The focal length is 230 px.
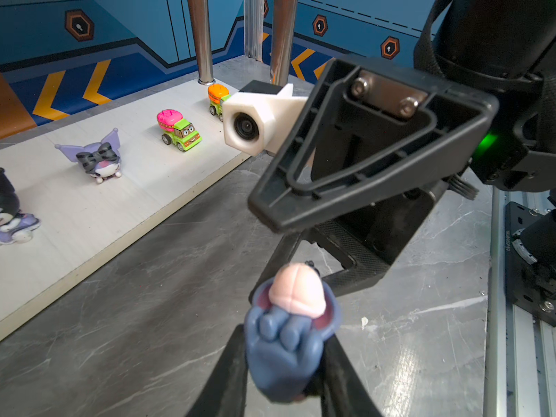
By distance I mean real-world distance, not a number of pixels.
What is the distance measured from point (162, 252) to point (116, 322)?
0.253ft

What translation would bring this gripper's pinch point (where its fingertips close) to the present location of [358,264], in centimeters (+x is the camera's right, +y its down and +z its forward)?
(4.5, -1.9, 4.0)

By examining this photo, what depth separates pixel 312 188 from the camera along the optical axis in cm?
7.2

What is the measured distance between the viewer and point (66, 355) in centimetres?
21.6

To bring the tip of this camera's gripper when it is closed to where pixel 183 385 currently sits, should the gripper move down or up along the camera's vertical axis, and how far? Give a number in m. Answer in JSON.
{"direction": "down", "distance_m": 0.097}

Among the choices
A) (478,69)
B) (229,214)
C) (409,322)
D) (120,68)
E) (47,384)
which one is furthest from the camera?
(120,68)

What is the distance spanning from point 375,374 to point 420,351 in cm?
5.9

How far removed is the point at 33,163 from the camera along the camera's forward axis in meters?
0.264

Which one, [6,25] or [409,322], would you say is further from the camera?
[6,25]

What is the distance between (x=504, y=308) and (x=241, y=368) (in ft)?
1.206

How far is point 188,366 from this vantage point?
0.220 metres

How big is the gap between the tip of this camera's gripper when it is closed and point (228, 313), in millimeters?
174

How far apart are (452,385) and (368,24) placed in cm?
66.9

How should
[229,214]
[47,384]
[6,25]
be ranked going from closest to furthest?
1. [47,384]
2. [229,214]
3. [6,25]

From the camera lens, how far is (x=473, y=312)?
278 mm

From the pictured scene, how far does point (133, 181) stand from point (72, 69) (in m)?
0.353

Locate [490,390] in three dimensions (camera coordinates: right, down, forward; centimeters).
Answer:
(21.2, 16.9, 23.1)

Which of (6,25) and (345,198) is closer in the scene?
(345,198)

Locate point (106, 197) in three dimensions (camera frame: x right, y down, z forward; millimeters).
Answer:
(-177, -11, 246)

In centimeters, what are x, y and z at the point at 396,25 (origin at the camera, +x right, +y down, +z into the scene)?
(27.5, -39.6, 52.7)

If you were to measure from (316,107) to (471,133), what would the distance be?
0.055 metres

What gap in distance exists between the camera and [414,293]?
11.22 inches

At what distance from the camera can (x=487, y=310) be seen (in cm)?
28.1

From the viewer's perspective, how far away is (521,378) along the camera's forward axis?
240 millimetres

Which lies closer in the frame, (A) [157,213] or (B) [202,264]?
(A) [157,213]

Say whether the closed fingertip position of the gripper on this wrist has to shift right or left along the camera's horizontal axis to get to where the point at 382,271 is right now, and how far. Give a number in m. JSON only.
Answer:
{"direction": "right", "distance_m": 0.059}

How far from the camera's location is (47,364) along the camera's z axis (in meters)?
0.211
